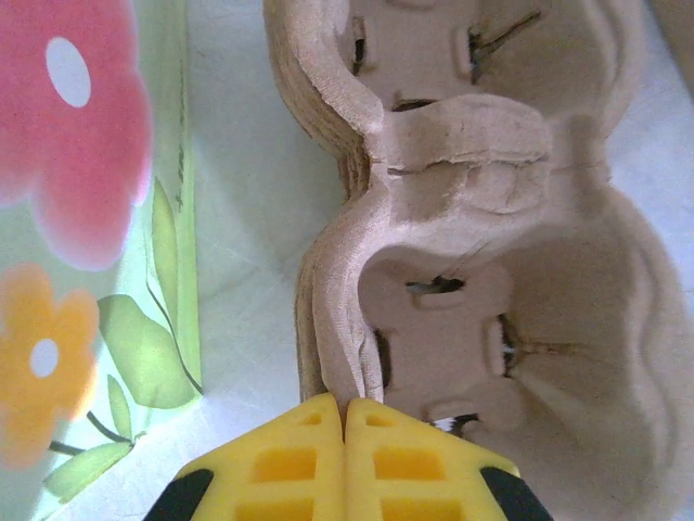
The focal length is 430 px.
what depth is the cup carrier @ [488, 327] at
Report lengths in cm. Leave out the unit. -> 14
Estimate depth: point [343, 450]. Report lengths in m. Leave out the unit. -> 0.07
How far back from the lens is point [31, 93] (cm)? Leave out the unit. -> 7
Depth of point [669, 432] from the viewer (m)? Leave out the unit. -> 0.11
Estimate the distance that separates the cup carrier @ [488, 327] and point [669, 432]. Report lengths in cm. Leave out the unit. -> 5
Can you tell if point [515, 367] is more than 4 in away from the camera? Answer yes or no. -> Yes
